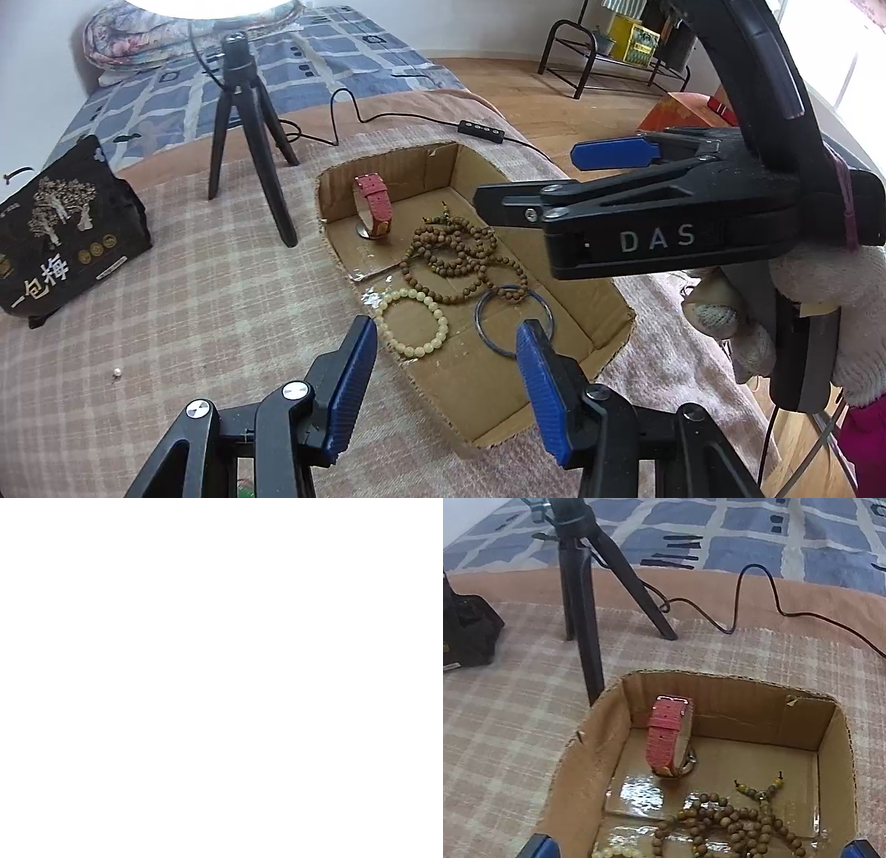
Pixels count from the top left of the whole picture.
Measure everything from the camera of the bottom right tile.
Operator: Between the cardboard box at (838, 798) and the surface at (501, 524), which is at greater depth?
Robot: The surface at (501, 524).
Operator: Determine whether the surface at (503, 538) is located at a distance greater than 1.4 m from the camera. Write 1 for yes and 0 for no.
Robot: 0
